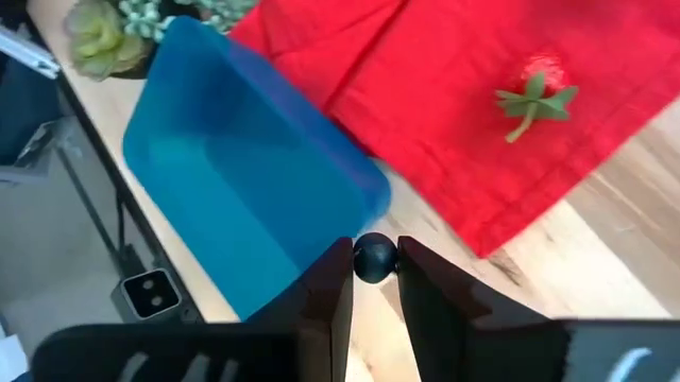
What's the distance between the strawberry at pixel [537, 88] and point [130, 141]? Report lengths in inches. That's roughly 11.0 inches.
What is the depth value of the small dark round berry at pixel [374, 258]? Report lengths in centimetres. 9.8 centimetres from the camera.
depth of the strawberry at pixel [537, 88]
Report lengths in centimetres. Somewhere near 16.8 centimetres.
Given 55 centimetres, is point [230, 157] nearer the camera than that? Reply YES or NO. YES
